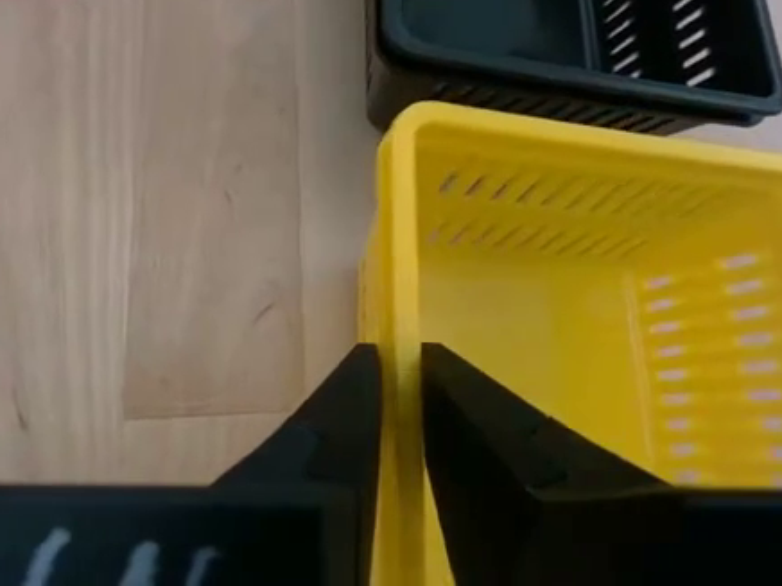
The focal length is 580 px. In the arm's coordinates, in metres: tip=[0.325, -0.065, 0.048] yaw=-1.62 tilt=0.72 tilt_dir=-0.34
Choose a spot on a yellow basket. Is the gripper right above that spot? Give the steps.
Yellow basket: pixel (616, 262)
Where the gripper would land: (333, 395)
Gap right in the image ≈ 0.086 m
Gap up in the image ≈ 0.041 m
Image right, in the arm's axes = (cos(yaw), sin(yaw)) = (cos(-1.62), sin(-1.62)) = (-0.049, -0.999)
Image up, in the arm's axes = (-sin(yaw), cos(yaw)) = (0.999, -0.049)
Move = gap right × image right + gap up × image up = 0.086 × (-0.049, -0.999) + 0.041 × (0.999, -0.049) = (0.037, -0.088) m
Goal = tip + move = (0.325, -0.065) + (0.037, -0.088) = (0.362, -0.153) m
Length of the move = √(0.037² + (-0.088)²) = 0.095 m
Lined up (within 0.02 m)? 0.095 ≥ 0.02, so no
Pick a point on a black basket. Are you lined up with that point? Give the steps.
Black basket: pixel (608, 33)
Where the gripper would land: (333, 395)
Gap right in the image ≈ 0.098 m
Gap up in the image ≈ 0.129 m
Image right, in the arm's axes = (cos(yaw), sin(yaw)) = (cos(-1.62), sin(-1.62)) = (-0.049, -0.999)
Image up, in the arm's axes = (-sin(yaw), cos(yaw)) = (0.999, -0.049)
Move = gap right × image right + gap up × image up = 0.098 × (-0.049, -0.999) + 0.129 × (0.999, -0.049) = (0.124, -0.104) m
Goal = tip + move = (0.325, -0.065) + (0.124, -0.104) = (0.449, -0.169) m
Length of the move = √(0.124² + (-0.104)²) = 0.162 m
Lined up (within 0.02 m)? 0.162 ≥ 0.02, so no
